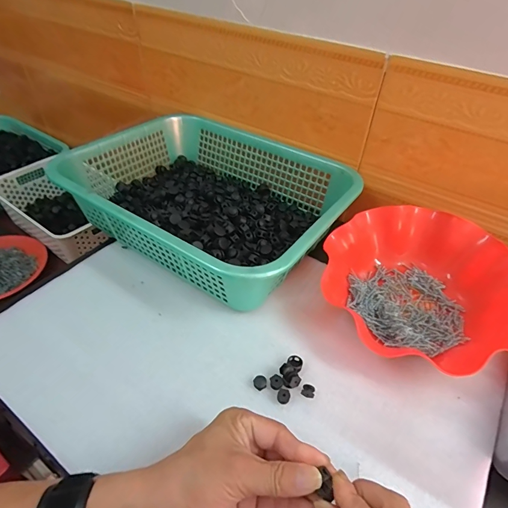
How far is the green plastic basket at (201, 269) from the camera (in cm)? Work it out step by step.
Opposite edges: (57, 156), (281, 284)
True span ~ 38.6 cm
Apparent span = sqrt((281 - 57)**2 + (284 - 156)**2) = 258 px
Focal length ~ 360 px
Distance from the camera = focal length * true span / apparent span = 360 * 38.6 / 258 = 53.9 cm
